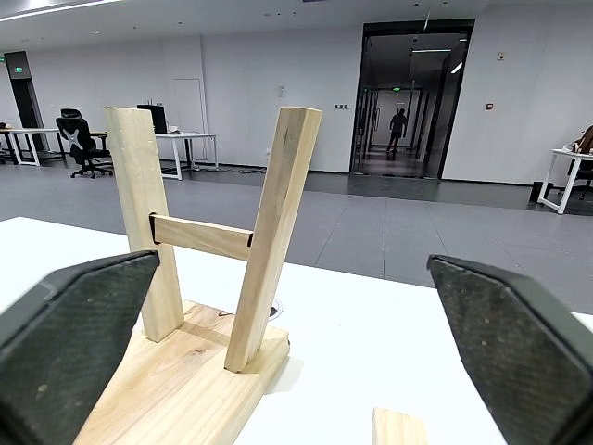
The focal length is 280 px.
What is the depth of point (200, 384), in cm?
23.5
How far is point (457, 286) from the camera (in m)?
0.08
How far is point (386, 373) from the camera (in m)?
0.28
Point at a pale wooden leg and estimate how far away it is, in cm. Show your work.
Location: (132, 143)
Edge pixels: (126, 108), (165, 336)
Size in the image = sqrt((165 - 126)^2 + (336 - 108)^2) = 231 px
Physical size: about 21.4 cm
Distance = focal length * physical size / size in the image = 280 * 21.4 / 231 = 25.9 cm
